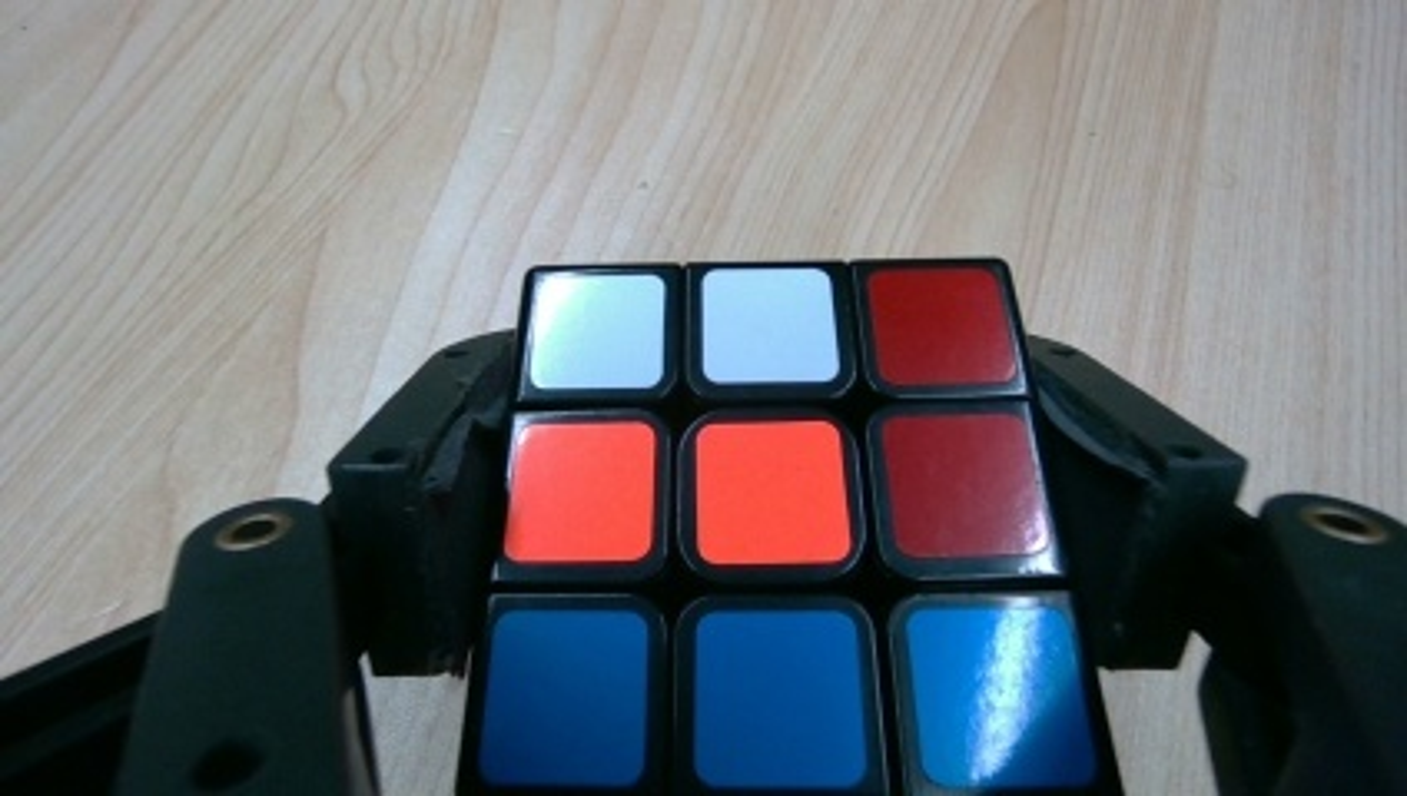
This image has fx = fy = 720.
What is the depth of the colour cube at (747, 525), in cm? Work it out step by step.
Actual size: about 5.8 cm
Edge pixels: (506, 525), (1053, 525)
Apparent size = 1053 - 506 = 547 px
Distance from the camera = focal length * actual size / apparent size = 720 * 5.8 / 547 = 7.6 cm
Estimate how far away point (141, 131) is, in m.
0.176
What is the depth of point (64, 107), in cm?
18.1
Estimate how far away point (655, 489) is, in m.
0.078
